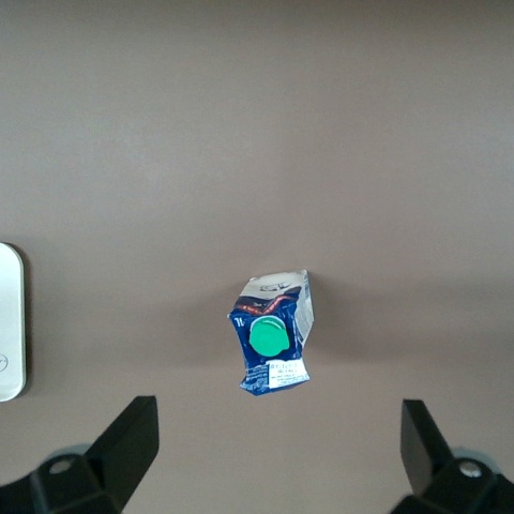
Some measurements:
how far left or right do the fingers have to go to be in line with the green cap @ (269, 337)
Roughly 23 millimetres left.
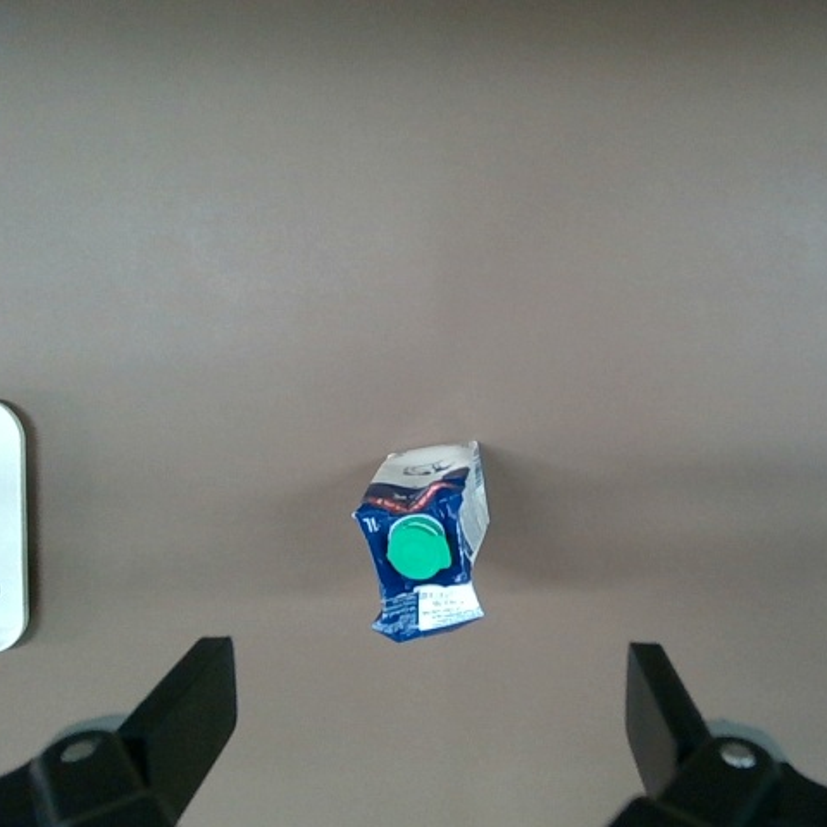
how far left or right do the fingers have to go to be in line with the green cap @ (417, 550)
Roughly 21 millimetres left.
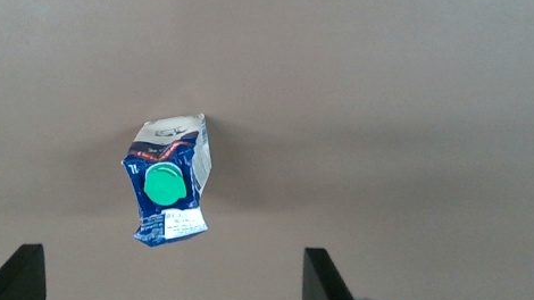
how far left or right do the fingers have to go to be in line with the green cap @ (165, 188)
Roughly 21 millimetres left.
